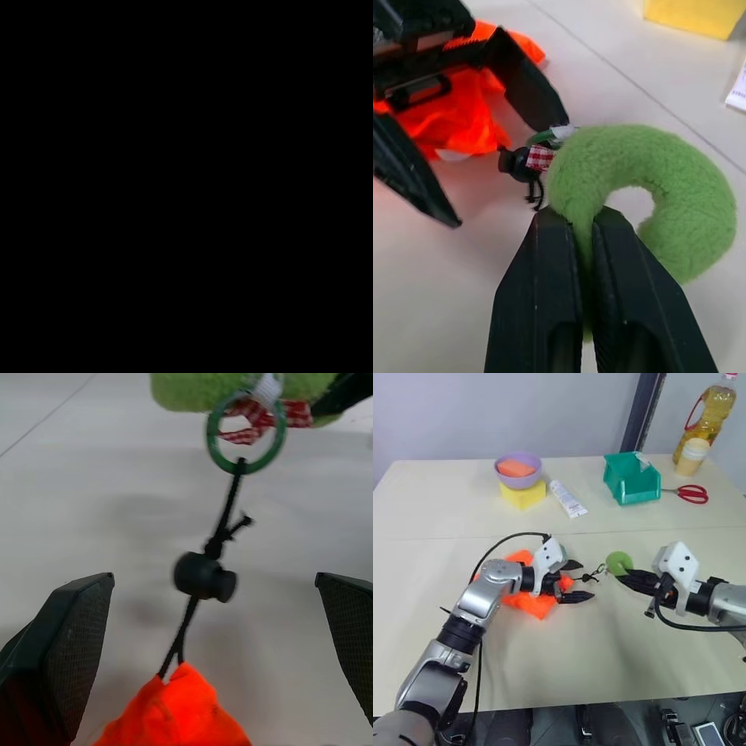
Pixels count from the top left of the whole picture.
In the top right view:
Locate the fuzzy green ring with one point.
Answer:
(654,192)

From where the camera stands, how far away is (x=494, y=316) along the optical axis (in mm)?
61

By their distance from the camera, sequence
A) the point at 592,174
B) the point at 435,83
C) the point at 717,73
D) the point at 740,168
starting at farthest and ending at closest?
the point at 717,73 → the point at 740,168 → the point at 435,83 → the point at 592,174

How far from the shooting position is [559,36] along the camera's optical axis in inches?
13.74

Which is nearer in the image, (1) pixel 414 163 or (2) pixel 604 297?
(2) pixel 604 297

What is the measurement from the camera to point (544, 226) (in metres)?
0.08

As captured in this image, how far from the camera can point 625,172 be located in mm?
89

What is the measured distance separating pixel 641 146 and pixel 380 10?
122 millimetres

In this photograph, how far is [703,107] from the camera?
32.6 cm

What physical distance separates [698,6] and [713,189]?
0.37 meters

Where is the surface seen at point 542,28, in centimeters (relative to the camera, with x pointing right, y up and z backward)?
(-1.7, 16.0, -35.3)

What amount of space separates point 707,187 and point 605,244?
0.129ft

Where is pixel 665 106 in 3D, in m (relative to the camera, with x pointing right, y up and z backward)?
(0.094, 0.071, -0.317)

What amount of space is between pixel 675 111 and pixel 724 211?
0.24 meters

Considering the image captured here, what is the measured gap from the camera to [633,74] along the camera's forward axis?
0.34 meters

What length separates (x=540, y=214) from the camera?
0.274 ft

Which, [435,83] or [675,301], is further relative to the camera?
[435,83]

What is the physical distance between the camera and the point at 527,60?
18.8cm
